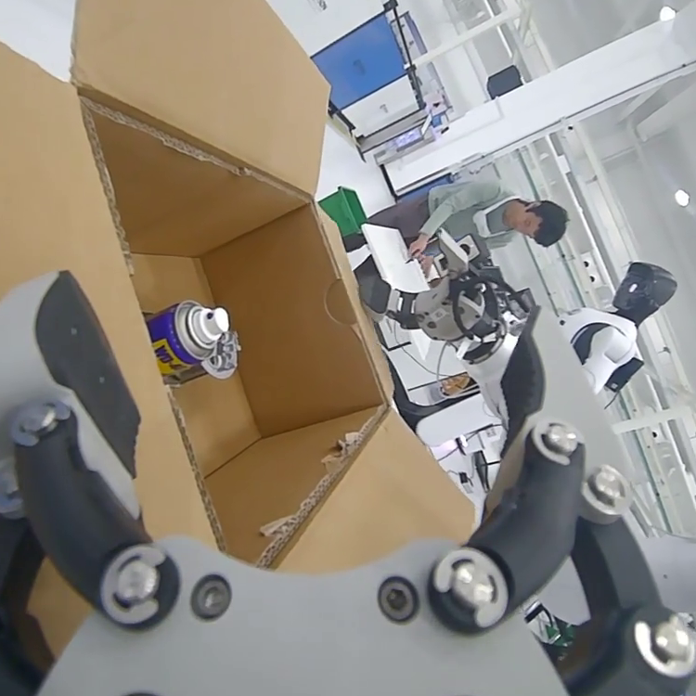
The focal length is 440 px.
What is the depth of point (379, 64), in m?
4.346
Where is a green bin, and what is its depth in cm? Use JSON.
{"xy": [343, 205], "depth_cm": 217.6}
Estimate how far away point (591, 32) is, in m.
5.407
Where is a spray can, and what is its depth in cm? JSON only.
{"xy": [186, 331], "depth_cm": 29.9}
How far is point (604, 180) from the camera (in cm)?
599.7
